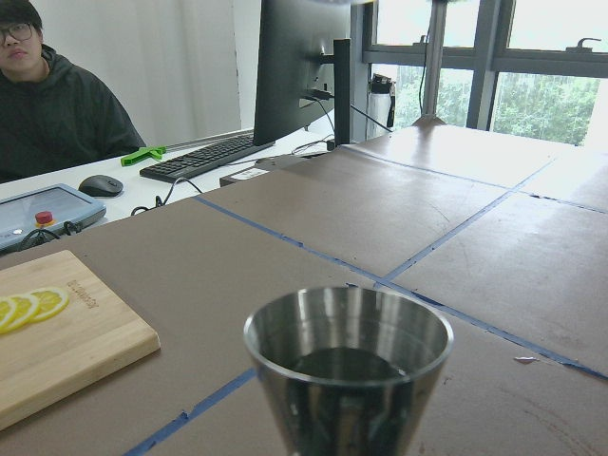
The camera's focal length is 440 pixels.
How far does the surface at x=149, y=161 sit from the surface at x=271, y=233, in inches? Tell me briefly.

31.4 in

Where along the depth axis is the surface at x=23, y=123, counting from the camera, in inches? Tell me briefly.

55.5 in or so.

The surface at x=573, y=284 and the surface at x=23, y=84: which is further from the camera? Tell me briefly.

That would be the surface at x=23, y=84.

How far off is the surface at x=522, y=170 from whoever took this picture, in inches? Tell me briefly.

About 34.7 in from the camera.

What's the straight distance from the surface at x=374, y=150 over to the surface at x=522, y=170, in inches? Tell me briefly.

12.3 in or so.

